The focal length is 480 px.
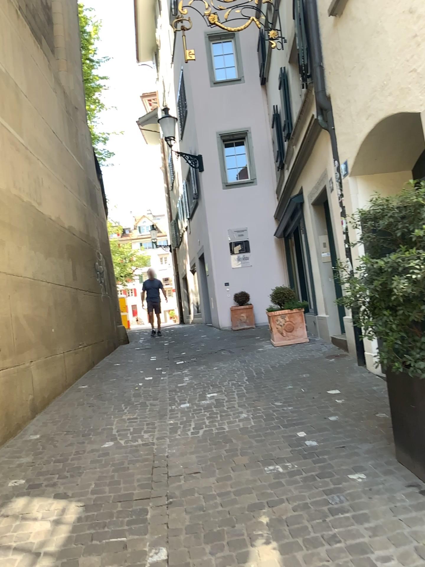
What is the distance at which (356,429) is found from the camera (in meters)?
3.51

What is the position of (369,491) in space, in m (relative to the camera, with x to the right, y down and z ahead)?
(0.84, 1.13, 2.56)

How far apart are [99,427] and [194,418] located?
0.86m

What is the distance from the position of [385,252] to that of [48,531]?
239 centimetres

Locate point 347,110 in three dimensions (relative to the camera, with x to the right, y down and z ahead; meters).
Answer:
(1.32, -1.68, 4.66)

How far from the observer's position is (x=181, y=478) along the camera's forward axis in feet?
10.1

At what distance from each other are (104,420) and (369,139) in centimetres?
362

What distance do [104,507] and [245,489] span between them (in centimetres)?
83

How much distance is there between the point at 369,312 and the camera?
2.72 meters

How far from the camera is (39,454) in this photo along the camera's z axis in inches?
147

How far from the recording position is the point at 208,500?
8.96 ft

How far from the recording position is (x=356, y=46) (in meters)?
4.39

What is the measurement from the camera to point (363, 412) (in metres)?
3.89

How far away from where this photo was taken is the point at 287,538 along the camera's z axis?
7.39ft

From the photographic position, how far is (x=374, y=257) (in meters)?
2.75

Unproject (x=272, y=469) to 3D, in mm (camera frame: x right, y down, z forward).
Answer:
(374, 1191, 3016)
